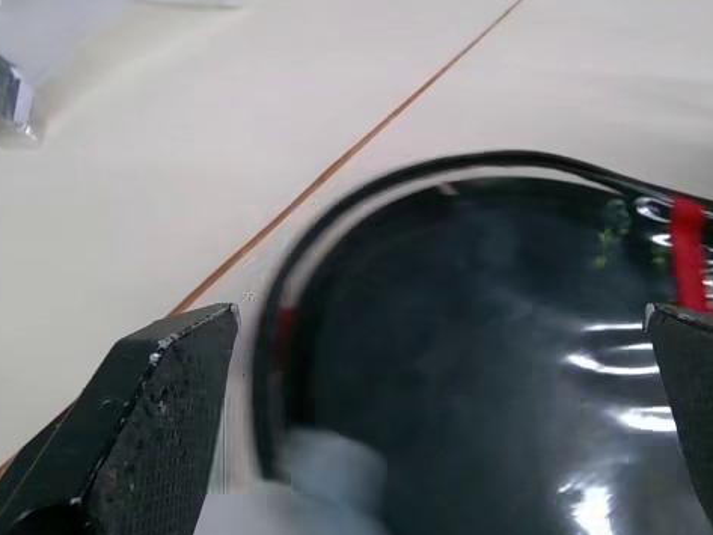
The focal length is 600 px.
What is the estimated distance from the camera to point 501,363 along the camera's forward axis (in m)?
0.195

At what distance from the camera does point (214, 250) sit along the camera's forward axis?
10.32 inches

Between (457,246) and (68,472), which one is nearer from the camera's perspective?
(68,472)

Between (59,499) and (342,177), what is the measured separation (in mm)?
244

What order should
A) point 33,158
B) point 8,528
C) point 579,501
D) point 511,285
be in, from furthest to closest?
point 33,158 > point 511,285 > point 579,501 > point 8,528

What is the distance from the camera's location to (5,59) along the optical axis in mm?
339

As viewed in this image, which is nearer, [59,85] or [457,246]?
[457,246]

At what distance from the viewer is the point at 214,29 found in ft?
1.370

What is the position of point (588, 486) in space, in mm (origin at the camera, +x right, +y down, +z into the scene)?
(69, 65, 172)

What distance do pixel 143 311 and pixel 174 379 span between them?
177 mm

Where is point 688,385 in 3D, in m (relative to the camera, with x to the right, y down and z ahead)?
(0.049, 0.017, 0.085)

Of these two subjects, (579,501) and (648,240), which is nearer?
(579,501)

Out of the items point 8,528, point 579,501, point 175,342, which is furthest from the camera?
point 579,501

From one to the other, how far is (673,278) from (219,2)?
0.377 m

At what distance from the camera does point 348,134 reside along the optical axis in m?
0.321

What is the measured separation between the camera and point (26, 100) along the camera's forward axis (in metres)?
0.334

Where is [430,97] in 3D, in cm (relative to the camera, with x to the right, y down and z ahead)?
(4.2, -9.8, 34.2)

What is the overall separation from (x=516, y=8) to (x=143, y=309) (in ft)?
1.107

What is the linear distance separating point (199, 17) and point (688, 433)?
1.418 ft

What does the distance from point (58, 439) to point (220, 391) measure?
0.031 m

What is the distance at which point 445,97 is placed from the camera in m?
0.343

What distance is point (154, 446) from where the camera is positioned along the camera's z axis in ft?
0.227

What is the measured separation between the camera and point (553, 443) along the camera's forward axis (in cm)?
18.0
